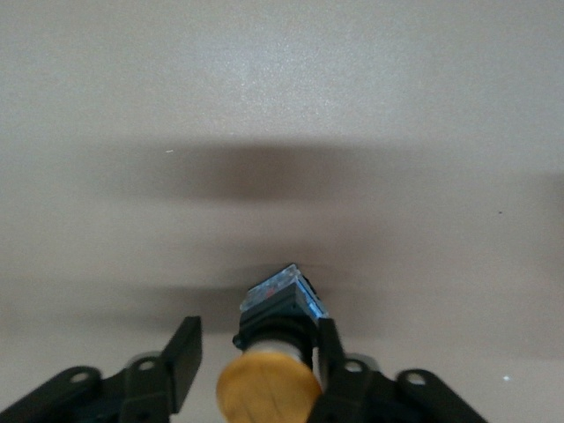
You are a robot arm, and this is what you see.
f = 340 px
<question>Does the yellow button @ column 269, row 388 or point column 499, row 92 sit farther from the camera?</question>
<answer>Point column 499, row 92 is deeper.</answer>
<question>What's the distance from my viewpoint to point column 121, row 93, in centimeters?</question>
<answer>16.7 cm from the camera.</answer>
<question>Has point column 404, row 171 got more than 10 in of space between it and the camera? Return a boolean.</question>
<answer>false</answer>
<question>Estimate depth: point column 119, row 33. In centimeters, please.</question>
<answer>Somewhere near 16.1 cm.</answer>
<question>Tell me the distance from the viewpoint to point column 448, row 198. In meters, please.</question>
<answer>The depth is 0.179 m.</answer>
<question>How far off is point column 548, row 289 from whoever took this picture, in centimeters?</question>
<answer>I'd estimate 19.1 cm.</answer>
